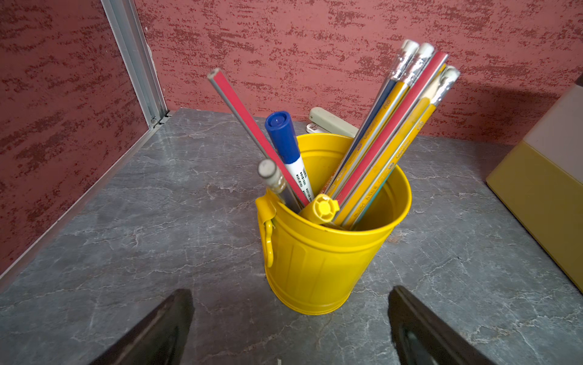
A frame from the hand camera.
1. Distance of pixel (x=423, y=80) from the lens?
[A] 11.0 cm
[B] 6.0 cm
[A] 11.0 cm
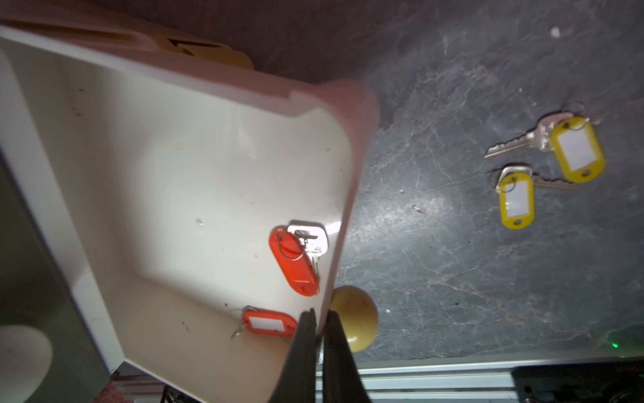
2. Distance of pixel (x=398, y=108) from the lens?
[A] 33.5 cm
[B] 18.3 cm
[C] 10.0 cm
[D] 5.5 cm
[B] 18.3 cm
